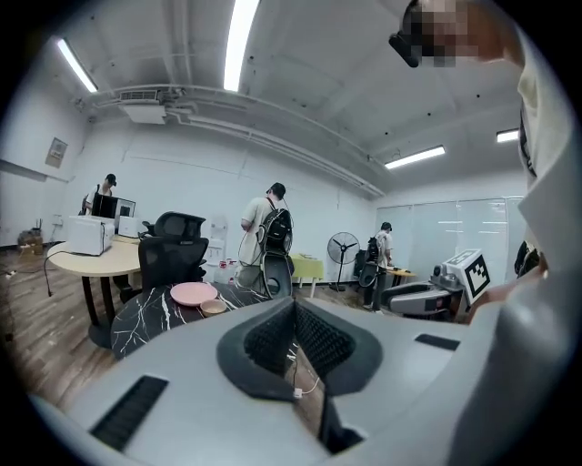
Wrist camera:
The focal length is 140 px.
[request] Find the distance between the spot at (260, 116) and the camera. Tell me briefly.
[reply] Maybe 2.25m.
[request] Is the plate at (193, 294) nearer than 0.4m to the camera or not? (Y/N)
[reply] N
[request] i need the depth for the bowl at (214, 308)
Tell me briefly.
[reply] That's 0.55m.
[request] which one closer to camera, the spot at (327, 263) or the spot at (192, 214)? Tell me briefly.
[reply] That's the spot at (192, 214).
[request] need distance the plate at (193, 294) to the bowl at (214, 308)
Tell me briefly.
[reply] It's about 0.19m.
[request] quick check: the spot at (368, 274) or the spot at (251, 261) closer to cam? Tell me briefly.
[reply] the spot at (251, 261)
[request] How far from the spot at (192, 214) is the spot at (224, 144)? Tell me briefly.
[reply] It's about 1.51m.
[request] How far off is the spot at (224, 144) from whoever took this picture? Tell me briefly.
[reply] Close to 2.30m.
